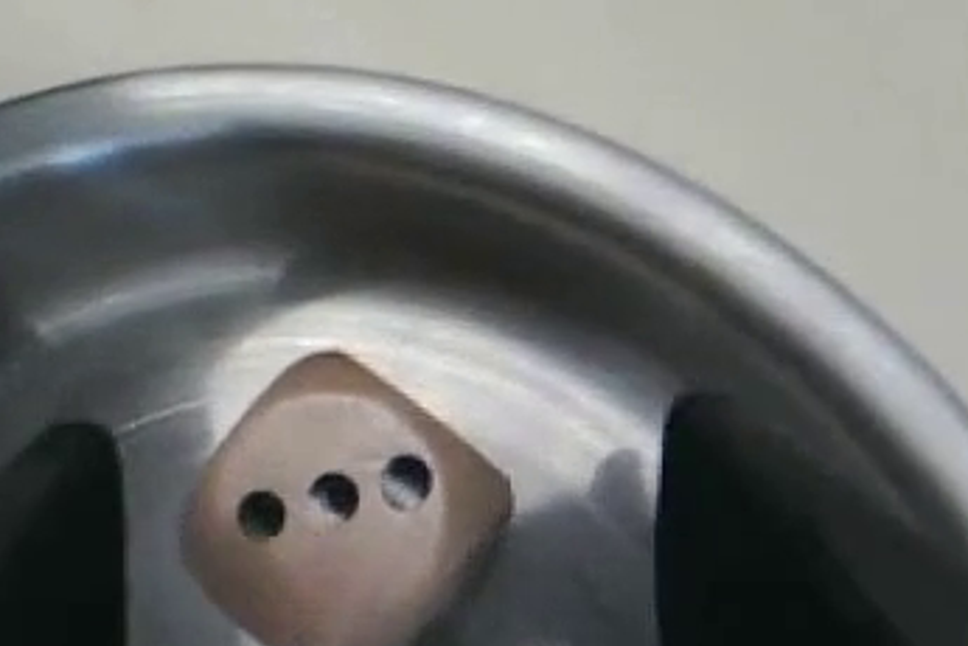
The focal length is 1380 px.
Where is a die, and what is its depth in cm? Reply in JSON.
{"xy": [346, 512], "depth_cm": 15.5}
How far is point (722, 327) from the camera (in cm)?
14.5
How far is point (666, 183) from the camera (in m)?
0.139
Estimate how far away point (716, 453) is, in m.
0.104
